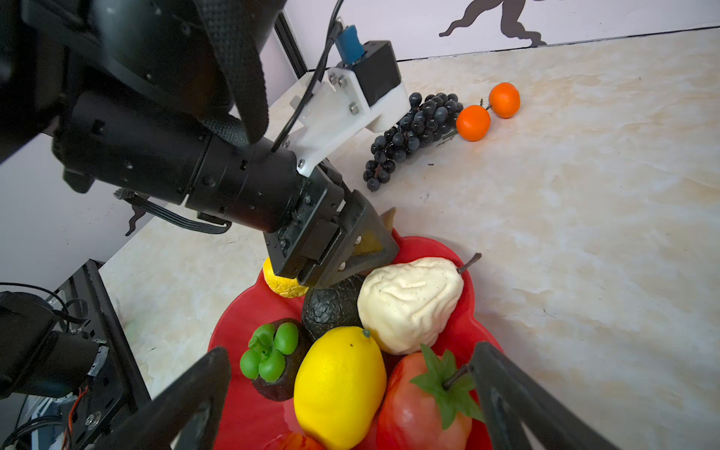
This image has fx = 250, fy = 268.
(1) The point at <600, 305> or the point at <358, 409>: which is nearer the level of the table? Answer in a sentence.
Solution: It's the point at <600, 305>.
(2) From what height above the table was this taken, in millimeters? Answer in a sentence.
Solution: The camera is at 249 mm.
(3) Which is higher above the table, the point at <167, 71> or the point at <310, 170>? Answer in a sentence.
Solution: It's the point at <167, 71>.
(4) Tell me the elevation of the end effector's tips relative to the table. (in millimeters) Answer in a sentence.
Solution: The tips are 150 mm up.
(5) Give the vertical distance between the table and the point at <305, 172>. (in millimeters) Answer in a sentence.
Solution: It's 160 mm up.
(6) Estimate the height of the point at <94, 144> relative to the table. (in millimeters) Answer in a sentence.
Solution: Its height is 228 mm.
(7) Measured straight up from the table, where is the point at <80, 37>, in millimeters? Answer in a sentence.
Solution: It's 256 mm up.
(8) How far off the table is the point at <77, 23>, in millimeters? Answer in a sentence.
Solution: It's 259 mm up.
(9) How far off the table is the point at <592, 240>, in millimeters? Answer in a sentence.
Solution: Its height is 0 mm.
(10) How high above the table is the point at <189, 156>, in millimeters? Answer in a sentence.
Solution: Its height is 204 mm.
